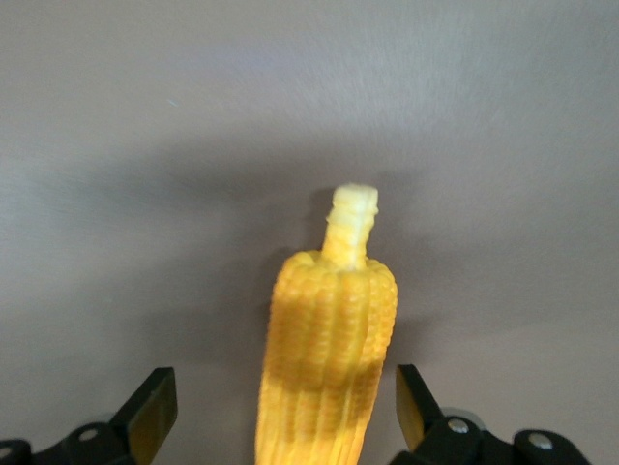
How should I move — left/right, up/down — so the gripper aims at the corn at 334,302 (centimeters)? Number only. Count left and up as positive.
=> [-1.8, +3.9]
